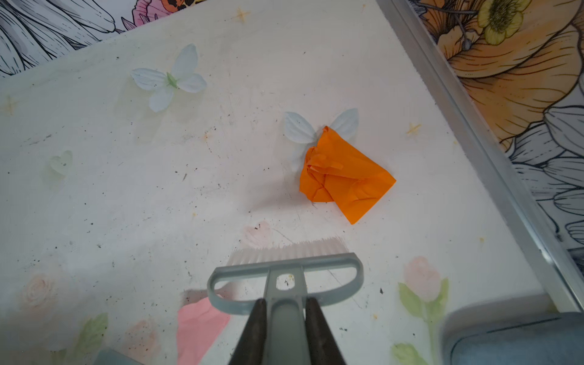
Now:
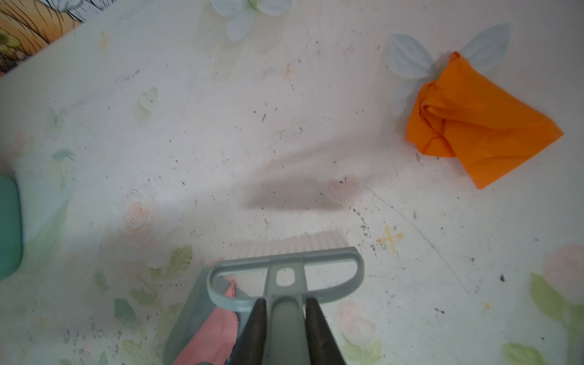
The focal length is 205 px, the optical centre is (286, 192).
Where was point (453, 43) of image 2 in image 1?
[327, 119]
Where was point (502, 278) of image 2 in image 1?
[381, 291]
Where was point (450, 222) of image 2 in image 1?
[341, 251]
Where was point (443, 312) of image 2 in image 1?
[346, 330]
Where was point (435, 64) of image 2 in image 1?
[316, 133]
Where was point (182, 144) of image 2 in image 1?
[99, 206]
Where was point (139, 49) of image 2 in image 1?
[53, 114]
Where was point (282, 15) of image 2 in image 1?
[199, 92]
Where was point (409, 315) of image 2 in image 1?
hidden
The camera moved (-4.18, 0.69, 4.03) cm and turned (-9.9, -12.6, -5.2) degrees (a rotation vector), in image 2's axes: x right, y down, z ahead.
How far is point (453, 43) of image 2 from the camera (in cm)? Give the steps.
In image 1: (327, 119)
Lens distortion: small, but non-square pixels can throw off triangulation
Depth by eye ≈ 20.2 cm
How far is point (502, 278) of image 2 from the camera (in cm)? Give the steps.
In image 1: (381, 291)
Lens distortion: small, but non-square pixels can throw off triangulation
Depth by eye ≈ 18.3 cm
